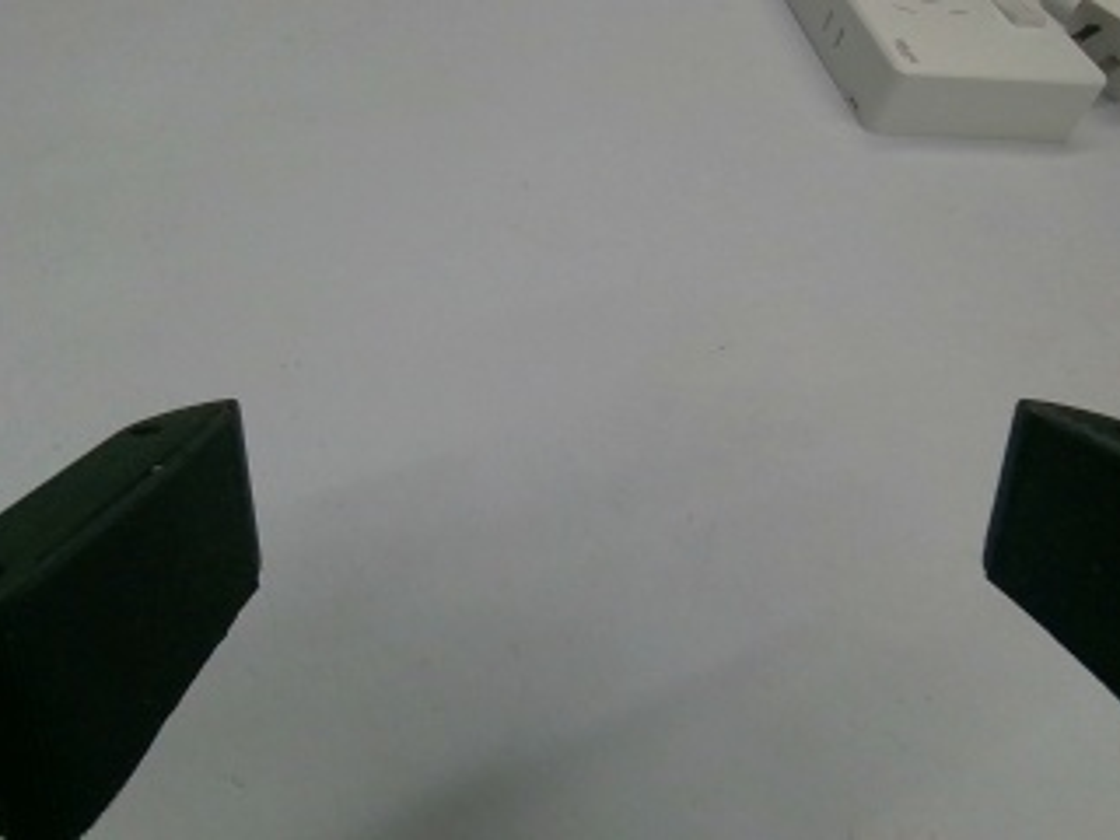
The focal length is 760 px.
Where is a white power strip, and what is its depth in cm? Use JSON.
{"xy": [953, 68], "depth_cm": 26.1}
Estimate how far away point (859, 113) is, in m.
0.276
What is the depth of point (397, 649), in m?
0.145
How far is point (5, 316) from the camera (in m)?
0.174
